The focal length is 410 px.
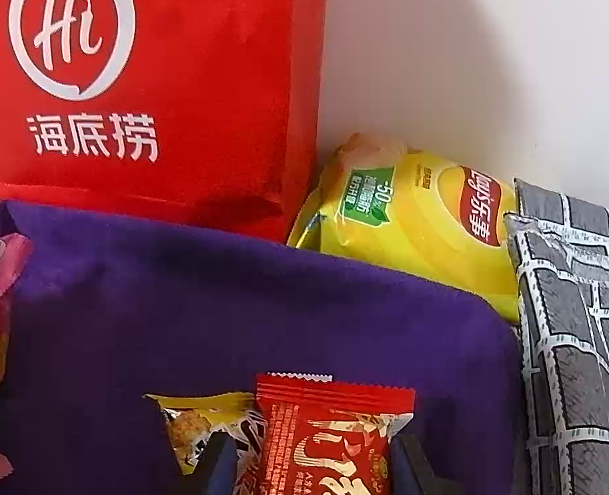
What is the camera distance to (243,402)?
0.133m

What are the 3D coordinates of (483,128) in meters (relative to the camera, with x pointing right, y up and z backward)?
(0.126, 0.092, -0.270)

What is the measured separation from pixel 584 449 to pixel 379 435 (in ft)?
0.288

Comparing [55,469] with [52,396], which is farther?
[52,396]

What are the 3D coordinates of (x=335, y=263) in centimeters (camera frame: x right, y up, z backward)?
(1.6, -0.8, -21.1)

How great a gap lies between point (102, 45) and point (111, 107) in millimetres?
34

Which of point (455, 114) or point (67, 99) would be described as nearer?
point (67, 99)

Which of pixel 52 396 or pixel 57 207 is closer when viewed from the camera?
pixel 52 396

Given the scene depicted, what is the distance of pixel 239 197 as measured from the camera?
20.7 cm

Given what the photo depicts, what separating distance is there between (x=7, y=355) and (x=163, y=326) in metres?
0.101

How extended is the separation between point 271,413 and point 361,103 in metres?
0.227

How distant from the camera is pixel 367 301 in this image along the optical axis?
0.209 m

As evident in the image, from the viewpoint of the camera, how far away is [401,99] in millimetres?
272

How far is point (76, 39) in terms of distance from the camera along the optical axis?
15.8 cm

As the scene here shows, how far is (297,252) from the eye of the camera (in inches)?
8.40

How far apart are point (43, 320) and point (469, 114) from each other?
30.8cm

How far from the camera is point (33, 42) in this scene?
16.0cm

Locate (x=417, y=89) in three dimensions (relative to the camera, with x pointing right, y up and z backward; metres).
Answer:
(0.076, 0.113, -0.264)

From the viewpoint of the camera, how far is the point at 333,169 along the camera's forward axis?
0.851ft

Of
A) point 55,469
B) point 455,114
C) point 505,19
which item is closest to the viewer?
point 55,469

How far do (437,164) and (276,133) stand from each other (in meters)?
0.130

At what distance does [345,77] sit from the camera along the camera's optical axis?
0.269 m

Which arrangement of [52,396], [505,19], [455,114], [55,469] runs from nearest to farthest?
1. [55,469]
2. [52,396]
3. [505,19]
4. [455,114]
